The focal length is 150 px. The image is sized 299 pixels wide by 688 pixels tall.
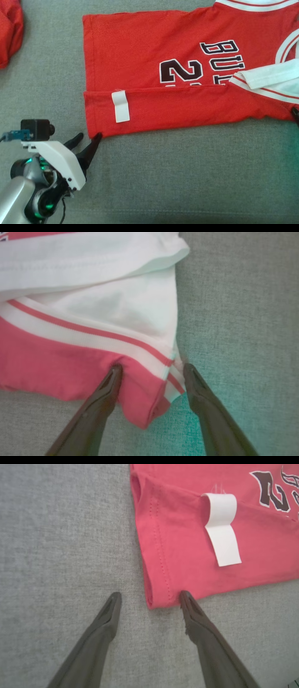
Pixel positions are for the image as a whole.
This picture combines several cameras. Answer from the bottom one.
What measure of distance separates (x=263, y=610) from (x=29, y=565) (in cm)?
20.2

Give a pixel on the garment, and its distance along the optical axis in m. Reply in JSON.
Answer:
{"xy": [187, 542], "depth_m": 0.119}

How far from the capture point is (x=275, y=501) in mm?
183

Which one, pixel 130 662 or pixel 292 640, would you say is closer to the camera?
pixel 130 662

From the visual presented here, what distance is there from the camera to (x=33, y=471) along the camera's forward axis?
85 mm

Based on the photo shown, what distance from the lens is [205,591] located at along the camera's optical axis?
12.0cm

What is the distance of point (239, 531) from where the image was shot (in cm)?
14.8

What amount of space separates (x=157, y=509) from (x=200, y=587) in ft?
0.22

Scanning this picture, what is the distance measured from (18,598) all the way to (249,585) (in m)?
0.18

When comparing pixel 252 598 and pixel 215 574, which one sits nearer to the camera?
pixel 215 574

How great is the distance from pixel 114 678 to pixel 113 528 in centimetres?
9.6

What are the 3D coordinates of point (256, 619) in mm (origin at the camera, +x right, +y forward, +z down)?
(109, 150, 44)

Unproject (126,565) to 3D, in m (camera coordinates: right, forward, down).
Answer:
(-0.015, 0.100, -0.007)

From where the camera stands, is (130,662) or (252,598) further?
(252,598)

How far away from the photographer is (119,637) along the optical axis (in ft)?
0.31

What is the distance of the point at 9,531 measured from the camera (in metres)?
0.08

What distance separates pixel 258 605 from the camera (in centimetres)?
15.1

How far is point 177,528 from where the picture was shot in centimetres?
11.8
